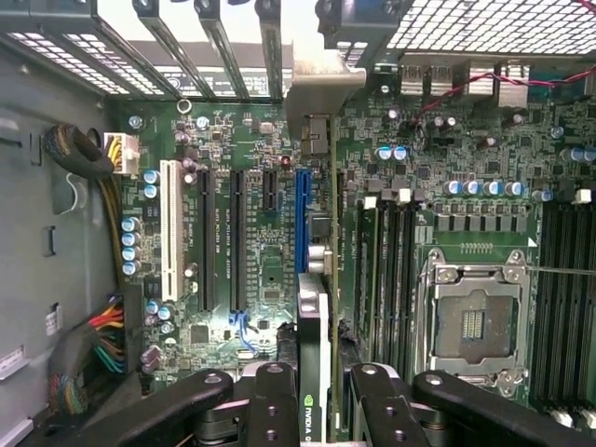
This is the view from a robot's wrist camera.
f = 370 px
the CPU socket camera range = 24.4cm.
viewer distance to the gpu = 13.1cm.
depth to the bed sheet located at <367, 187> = Bed sheet not found.
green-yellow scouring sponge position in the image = Not visible.
